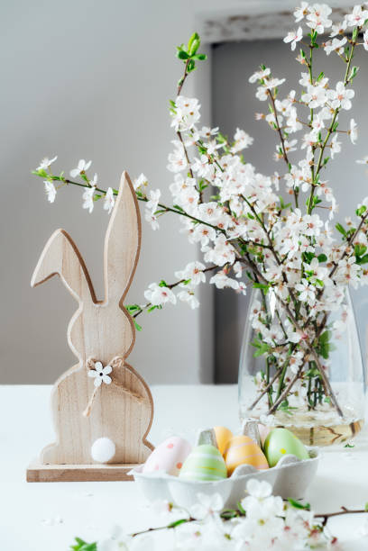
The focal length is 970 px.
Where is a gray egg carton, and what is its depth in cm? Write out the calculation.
Location: (231, 486)
Endpoints: (141, 486), (317, 466)
Size in the image = sqrt((317 - 141)^2 + (486 - 466)^2) = 177 px
Actual size ≈ 14.9 cm
Depth = focal length * actual size / size in the image = 970 * 14.9 / 177 = 81.7 cm
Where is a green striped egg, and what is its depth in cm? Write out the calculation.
Location: (204, 465)
Endpoints: (180, 469), (224, 461)
Size in the image = sqrt((224 - 180)^2 + (469 - 461)^2) = 45 px
Actual size ≈ 3.7 cm
Depth = focal length * actual size / size in the image = 970 * 3.7 / 45 = 79.8 cm
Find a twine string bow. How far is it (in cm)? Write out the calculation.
Location: (106, 380)
Endpoints: (99, 361), (136, 401)
Size in the image = sqrt((136 - 99)^2 + (401 - 361)^2) = 54 px
Actual size ≈ 5.3 cm
Depth = focal length * actual size / size in the image = 970 * 5.3 / 54 = 95.2 cm
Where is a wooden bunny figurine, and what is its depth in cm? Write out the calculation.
Location: (98, 356)
Endpoints: (96, 477), (123, 175)
Size in the image = sqrt((123 - 96)^2 + (477 - 175)^2) = 303 px
Actual size ≈ 29.8 cm
Depth = focal length * actual size / size in the image = 970 * 29.8 / 303 = 95.4 cm
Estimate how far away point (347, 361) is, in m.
1.043
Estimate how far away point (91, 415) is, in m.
0.946
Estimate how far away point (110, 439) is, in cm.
94.4
